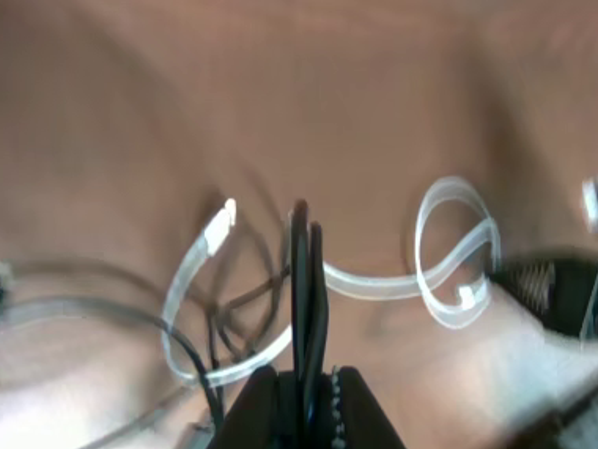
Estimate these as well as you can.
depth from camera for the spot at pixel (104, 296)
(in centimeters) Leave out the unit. 28.9
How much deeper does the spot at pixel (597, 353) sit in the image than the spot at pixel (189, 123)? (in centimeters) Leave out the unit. 26.2
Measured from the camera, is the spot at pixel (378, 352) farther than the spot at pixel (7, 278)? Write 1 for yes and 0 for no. 1
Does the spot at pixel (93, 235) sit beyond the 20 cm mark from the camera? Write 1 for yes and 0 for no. 1
